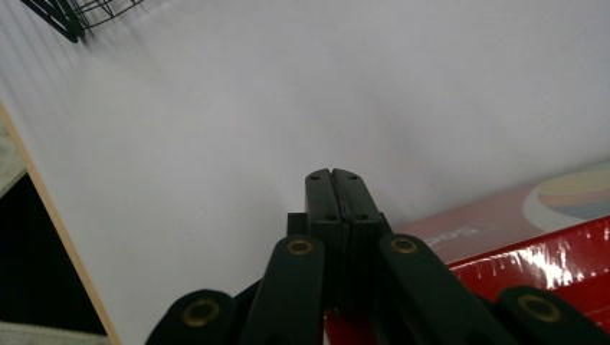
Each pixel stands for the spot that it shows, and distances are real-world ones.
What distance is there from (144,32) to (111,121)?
0.05 metres

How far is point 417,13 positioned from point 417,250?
137mm

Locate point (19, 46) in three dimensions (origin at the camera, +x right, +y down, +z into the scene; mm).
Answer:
(-149, -66, 163)

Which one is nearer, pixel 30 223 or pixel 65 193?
pixel 65 193

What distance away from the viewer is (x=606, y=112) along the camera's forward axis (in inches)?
5.80

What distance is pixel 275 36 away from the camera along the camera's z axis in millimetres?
159

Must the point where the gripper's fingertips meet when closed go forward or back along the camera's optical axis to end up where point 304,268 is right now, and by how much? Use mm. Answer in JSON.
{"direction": "back", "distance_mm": 47}

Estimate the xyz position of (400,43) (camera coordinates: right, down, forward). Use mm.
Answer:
(49, -65, 156)

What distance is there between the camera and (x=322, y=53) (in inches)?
6.16

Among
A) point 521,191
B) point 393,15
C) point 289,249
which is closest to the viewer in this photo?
point 289,249

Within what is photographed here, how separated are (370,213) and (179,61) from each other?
13.0 centimetres

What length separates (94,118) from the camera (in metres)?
0.15

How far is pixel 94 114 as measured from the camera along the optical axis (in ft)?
0.51

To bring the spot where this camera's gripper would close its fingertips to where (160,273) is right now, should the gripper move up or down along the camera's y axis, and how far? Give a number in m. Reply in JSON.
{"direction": "down", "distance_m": 0.038}

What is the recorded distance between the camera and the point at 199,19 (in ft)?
0.53

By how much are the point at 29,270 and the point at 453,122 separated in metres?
0.23

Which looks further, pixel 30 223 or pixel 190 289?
pixel 30 223

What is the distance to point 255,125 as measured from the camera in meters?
0.15

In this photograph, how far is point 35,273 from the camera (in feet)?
0.54

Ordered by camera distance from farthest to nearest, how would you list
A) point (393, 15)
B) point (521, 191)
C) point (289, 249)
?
point (393, 15) → point (521, 191) → point (289, 249)

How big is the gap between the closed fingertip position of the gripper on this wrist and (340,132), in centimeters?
4.7

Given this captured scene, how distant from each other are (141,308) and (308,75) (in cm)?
13.4

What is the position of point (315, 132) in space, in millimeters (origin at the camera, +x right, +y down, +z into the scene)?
(6, -19, 150)

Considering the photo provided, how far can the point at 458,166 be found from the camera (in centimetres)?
14.6

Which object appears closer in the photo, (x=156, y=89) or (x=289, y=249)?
(x=289, y=249)

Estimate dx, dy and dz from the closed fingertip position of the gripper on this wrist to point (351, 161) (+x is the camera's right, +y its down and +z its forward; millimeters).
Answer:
(14, -14, 35)

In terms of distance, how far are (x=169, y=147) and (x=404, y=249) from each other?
0.404 feet
